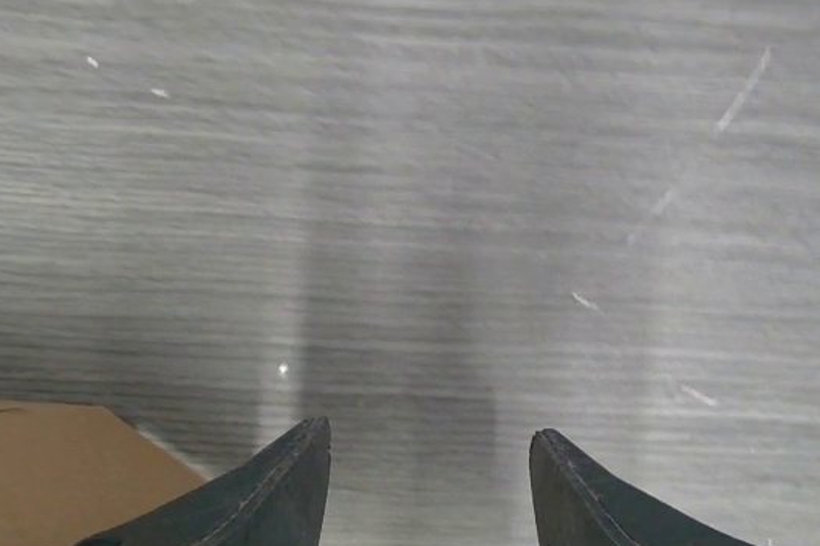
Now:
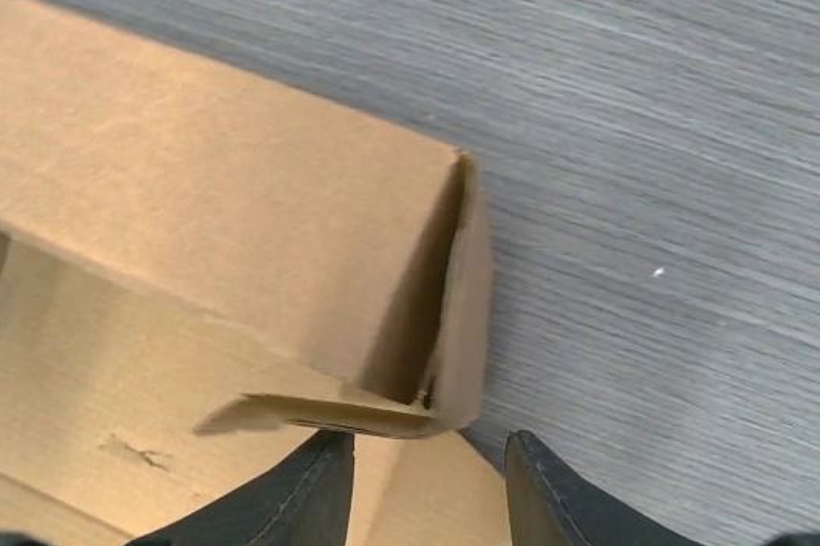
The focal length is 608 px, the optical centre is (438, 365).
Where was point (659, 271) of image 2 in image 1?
[283, 367]
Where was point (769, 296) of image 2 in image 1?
[398, 360]
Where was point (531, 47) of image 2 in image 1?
[75, 171]
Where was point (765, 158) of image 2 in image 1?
[349, 224]
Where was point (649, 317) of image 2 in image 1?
[288, 417]
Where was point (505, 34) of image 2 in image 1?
[42, 165]
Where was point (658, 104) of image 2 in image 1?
[225, 198]
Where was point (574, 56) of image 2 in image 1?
[123, 170]
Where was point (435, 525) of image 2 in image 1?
out of view
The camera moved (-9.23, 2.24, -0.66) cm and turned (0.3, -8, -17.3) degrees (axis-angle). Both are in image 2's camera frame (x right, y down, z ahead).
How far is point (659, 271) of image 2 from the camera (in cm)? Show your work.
Same point in image 1: (283, 367)
Lens distortion: small
Corrected for the turn = (283, 367) rotated by (-0.3, 8, 17.3) degrees = (375, 338)
Shift in x = 375 − 659 = -284 px
Pixels from centre = 375 − 438 = -63 px
Depth = (focal length × move right − pixels from centre × move ahead) / shift = (608 × (-9.23) − (-63) × (-0.66)) / (-284) = (-5611.84 − 41.58) / (-284) = -5653.42 / (-284) = 19.9 cm
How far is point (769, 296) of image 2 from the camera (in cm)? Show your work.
Same point in image 1: (398, 360)
Lens distortion: small
Corrected for the turn = (398, 360) rotated by (-0.3, 8, 17.3) degrees = (485, 364)
Shift in x = 485 − 769 = -284 px
Pixels from centre = 485 − 438 = 47 px
Depth = (focal length × move right − pixels from centre × move ahead) / shift = (608 × (-9.23) − 47 × (-0.66)) / (-284) = (-5611.84 − (-31.02)) / (-284) = -5580.82 / (-284) = 19.7 cm
